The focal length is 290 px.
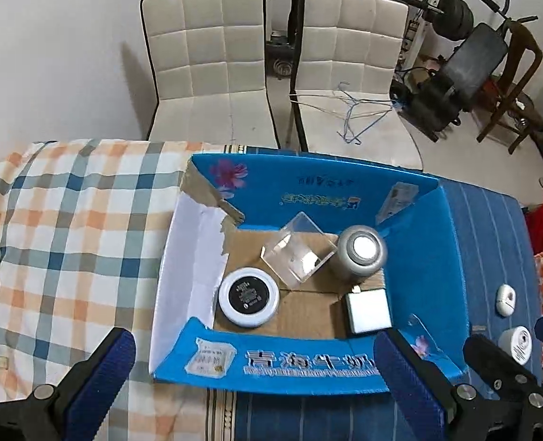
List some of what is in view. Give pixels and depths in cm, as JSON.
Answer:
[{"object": "blue milk carton", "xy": [422, 249], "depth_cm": 34.7}, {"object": "checked cloth", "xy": [70, 225], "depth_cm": 39.3}, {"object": "black label", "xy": [249, 297], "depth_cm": 34.1}]

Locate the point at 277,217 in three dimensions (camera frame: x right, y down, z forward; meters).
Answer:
(0.009, -0.004, 0.401)

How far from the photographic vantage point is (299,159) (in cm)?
33.9

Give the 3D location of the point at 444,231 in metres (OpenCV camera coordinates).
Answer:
(0.220, 0.010, 0.323)

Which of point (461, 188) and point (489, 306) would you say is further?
point (461, 188)

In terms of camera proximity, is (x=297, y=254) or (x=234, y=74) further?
(x=234, y=74)

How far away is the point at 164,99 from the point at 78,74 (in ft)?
1.191

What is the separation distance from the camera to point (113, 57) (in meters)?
0.810

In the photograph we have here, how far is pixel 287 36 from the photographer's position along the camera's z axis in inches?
67.72

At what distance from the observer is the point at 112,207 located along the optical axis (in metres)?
0.415

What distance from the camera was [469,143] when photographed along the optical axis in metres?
1.609

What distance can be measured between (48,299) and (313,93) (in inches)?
40.13

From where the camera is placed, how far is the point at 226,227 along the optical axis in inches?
15.45

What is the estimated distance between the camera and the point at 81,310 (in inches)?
13.34

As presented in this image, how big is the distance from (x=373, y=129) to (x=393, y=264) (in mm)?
705

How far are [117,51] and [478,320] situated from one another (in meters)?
1.260

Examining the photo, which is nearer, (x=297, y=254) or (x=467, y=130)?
(x=297, y=254)

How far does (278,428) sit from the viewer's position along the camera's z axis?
296 mm
